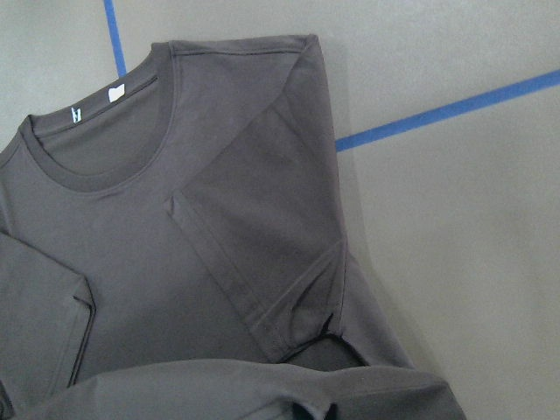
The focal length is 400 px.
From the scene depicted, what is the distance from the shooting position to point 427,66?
307mm

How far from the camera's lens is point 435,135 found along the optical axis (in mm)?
304

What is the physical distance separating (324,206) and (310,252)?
0.127 feet

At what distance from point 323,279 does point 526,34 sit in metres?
0.232

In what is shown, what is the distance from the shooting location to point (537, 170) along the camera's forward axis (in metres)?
0.282

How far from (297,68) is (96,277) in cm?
27.6

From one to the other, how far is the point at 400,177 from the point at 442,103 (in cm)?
6.2

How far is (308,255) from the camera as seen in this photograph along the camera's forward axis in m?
0.329

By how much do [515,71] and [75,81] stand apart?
402 millimetres

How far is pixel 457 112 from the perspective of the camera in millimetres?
300

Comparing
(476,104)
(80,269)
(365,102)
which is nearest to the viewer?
(476,104)

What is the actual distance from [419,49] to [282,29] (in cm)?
11.5

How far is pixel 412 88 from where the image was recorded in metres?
0.311

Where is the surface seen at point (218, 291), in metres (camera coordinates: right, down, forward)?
(-0.055, 0.073, 0.354)

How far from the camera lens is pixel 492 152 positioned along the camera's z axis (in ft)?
0.957

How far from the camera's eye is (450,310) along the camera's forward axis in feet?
0.979

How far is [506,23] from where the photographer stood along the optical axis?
0.291 m

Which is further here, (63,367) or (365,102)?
(63,367)

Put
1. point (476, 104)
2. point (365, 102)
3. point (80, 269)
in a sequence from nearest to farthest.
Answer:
point (476, 104) < point (365, 102) < point (80, 269)

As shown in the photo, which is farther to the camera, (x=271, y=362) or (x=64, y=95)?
(x=64, y=95)

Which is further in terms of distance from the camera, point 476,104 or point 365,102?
point 365,102

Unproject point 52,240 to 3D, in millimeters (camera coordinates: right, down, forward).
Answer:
(-235, 32, 417)

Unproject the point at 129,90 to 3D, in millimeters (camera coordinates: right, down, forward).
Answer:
(-147, -115, 394)
